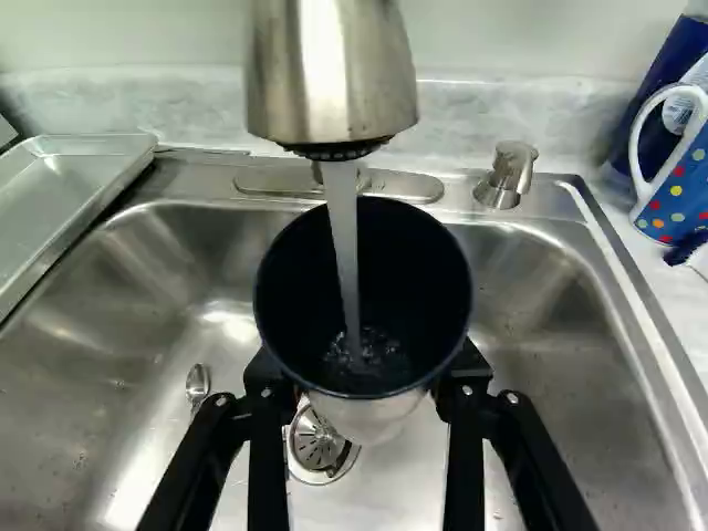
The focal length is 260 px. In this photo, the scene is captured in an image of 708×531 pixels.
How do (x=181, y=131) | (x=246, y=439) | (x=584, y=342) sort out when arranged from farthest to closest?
(x=181, y=131)
(x=584, y=342)
(x=246, y=439)

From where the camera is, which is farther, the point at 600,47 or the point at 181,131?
the point at 181,131

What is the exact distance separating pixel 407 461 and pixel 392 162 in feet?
1.321

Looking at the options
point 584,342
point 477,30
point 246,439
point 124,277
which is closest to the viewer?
point 246,439

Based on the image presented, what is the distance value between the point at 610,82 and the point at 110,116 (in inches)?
25.81

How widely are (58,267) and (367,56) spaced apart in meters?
0.369

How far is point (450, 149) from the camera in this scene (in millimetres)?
361

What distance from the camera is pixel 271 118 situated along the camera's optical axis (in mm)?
69

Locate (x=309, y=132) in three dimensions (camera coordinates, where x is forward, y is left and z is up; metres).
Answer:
(0.067, 0.014, 0.037)

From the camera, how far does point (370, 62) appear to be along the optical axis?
0.065m

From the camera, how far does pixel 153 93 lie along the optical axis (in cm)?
34.3

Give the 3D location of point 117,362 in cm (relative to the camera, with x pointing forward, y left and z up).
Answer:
(32.9, 31.0, -10.7)

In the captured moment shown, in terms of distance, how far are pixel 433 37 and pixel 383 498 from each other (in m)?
0.547

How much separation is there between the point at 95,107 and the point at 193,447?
0.510 meters

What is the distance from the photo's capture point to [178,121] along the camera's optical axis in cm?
36.7

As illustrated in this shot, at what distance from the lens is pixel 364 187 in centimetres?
32.0

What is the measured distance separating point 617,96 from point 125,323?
667mm

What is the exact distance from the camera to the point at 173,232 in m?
0.345

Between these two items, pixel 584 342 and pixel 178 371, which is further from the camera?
pixel 178 371

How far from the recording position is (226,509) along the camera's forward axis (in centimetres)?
31.9

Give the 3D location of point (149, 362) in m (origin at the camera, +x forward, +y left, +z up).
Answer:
(0.375, 0.306, -0.121)

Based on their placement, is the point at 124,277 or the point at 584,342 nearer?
the point at 584,342

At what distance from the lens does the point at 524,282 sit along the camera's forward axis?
31.9cm
